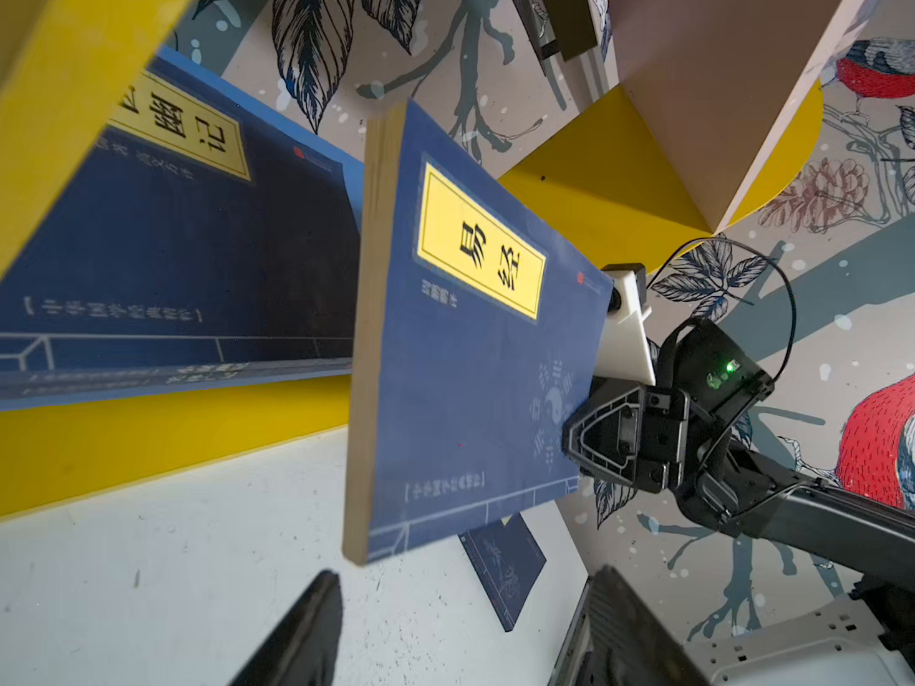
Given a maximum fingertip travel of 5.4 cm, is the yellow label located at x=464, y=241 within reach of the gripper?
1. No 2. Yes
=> 1
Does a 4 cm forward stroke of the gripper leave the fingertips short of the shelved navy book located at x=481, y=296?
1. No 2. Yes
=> 2
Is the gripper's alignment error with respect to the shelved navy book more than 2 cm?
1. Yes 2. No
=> 1
